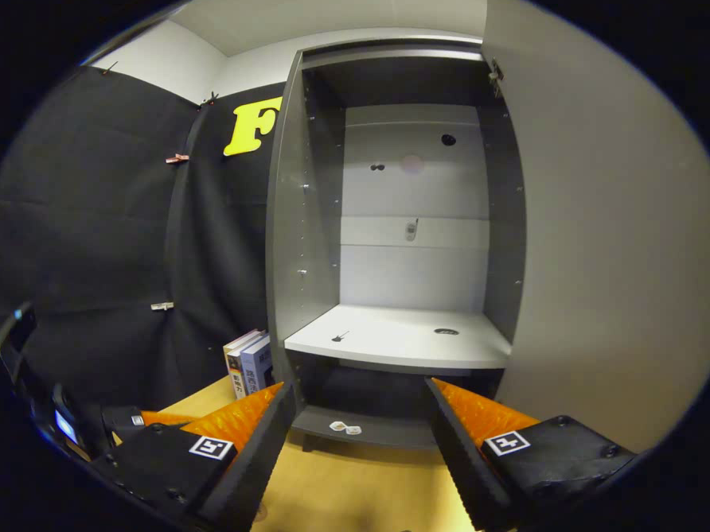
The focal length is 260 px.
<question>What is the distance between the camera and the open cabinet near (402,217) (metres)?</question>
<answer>I'd estimate 0.579 m.</answer>
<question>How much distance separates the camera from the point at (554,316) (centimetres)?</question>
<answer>Estimated at 20.6 cm.</answer>
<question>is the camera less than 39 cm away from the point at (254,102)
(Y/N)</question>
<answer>N.</answer>
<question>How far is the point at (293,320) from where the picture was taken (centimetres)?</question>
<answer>Depth: 41.6 cm.</answer>
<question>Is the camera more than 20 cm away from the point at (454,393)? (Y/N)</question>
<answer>N.</answer>
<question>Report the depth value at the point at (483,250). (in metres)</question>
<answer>0.529 m, roughly.</answer>
